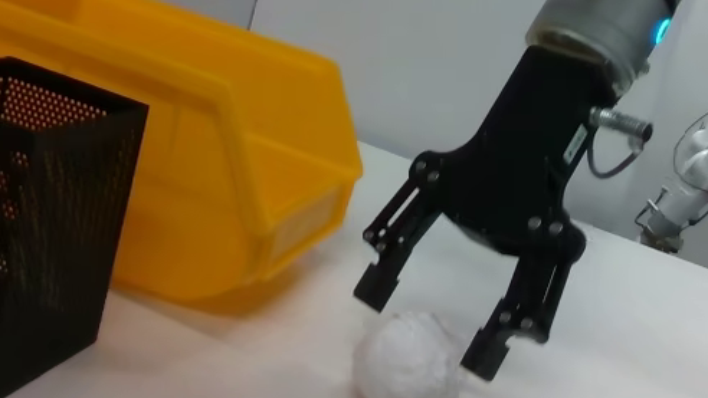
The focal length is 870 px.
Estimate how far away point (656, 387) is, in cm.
50.5
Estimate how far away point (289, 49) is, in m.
0.535
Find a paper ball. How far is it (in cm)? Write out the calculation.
Position in the image: (406, 359)
Edges: (353, 369), (458, 369)
Apparent size = 458 − 353 = 105 px
True size ≈ 4.7 cm
Distance = focal length × true size / apparent size = 870 × 4.7 / 105 = 38.9 cm
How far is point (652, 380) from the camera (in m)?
0.513
